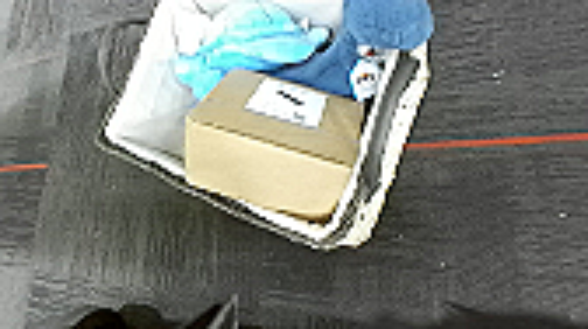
Would a person carrying the blue plush toy over to the white label have to move it toward the right or the left side of the photo?
(A) left
(B) right
A
Compared with the blue plush toy, which side is the brown cardboard box at (274, 162) on in the image, left or right?
(A) left
(B) right
A
is a 10 cm opening between the fingers too small for the brown cardboard box at (274, 162)?
(A) Yes
(B) No
A
